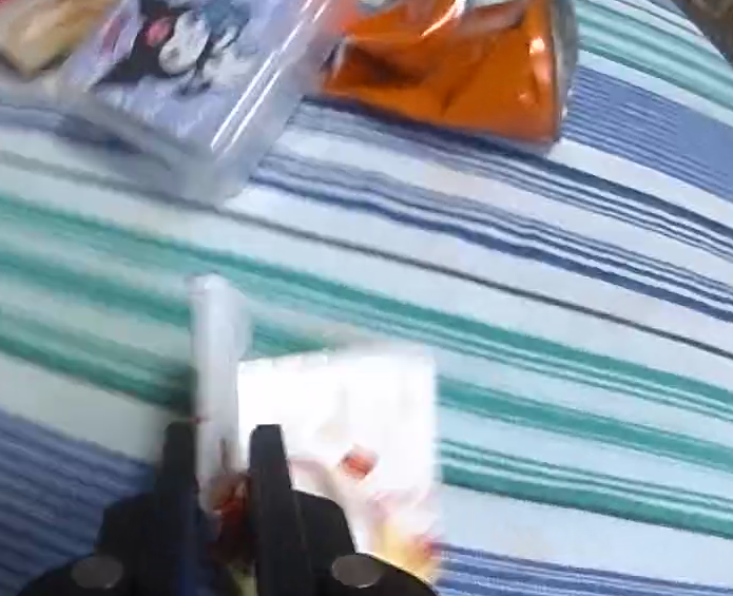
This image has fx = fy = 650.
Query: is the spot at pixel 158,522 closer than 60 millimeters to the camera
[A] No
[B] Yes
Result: [A] No
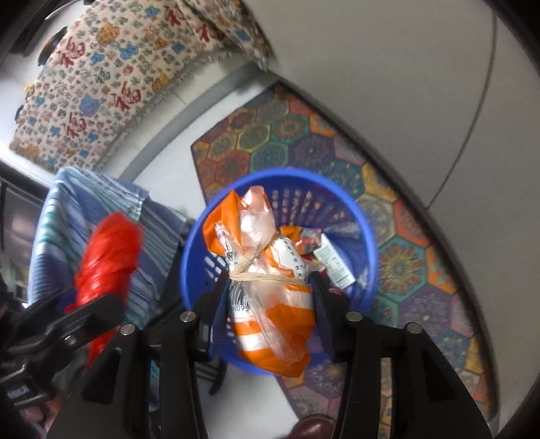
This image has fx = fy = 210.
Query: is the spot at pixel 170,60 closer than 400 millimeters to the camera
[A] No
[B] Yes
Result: [A] No
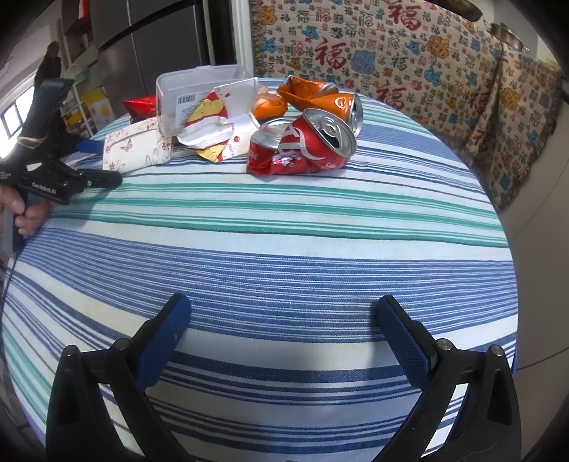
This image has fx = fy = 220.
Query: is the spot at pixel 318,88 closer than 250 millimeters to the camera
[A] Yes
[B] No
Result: [A] Yes
